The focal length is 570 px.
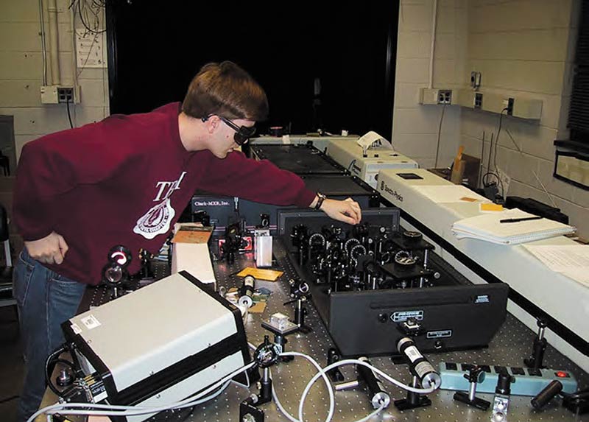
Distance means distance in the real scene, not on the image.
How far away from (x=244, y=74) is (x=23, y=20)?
319 cm

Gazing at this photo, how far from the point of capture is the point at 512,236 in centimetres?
169

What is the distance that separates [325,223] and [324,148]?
5.53 ft

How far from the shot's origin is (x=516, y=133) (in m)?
4.03

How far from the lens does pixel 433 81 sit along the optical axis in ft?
15.4

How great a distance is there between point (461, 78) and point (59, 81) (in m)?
3.16

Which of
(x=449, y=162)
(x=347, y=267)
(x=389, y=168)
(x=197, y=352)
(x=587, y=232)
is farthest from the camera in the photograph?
(x=449, y=162)

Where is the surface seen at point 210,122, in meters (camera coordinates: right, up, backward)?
(-0.23, 0.24, -1.58)

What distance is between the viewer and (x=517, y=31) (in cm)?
397

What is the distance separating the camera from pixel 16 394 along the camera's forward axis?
263 cm

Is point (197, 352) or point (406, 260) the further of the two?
point (406, 260)

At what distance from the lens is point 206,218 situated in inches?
90.1

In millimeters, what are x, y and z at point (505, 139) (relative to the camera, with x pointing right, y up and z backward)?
(1540, 522, -4172)

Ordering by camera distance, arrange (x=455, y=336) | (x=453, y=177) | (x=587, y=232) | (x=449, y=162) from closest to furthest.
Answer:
1. (x=455, y=336)
2. (x=587, y=232)
3. (x=453, y=177)
4. (x=449, y=162)

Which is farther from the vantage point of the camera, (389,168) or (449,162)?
(449,162)

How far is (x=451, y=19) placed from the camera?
4605 millimetres

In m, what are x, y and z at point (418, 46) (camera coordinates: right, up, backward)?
(1.00, 1.32, -4.61)

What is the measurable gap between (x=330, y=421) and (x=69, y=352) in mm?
605

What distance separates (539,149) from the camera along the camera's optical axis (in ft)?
12.4

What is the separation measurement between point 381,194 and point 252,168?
2.74 ft

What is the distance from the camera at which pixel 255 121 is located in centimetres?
161

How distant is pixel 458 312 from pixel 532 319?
1.01 feet

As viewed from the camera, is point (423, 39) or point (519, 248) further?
point (423, 39)
